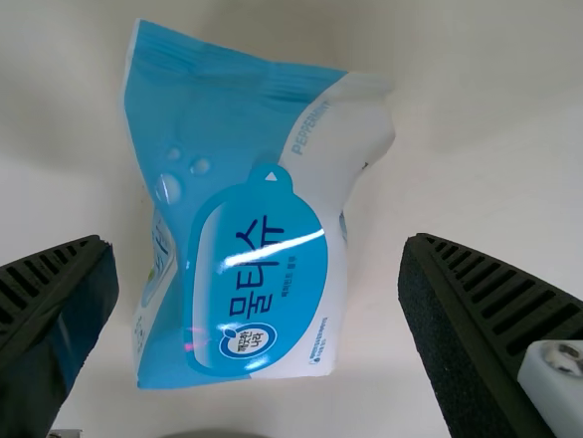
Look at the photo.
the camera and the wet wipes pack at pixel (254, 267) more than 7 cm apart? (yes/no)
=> Yes
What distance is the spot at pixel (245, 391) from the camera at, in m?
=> 0.221 m
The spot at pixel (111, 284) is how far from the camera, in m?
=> 0.111 m
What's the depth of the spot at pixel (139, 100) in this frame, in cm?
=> 9.8 cm
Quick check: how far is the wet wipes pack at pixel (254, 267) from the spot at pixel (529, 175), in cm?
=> 15.6 cm
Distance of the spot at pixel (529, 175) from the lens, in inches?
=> 7.5 in
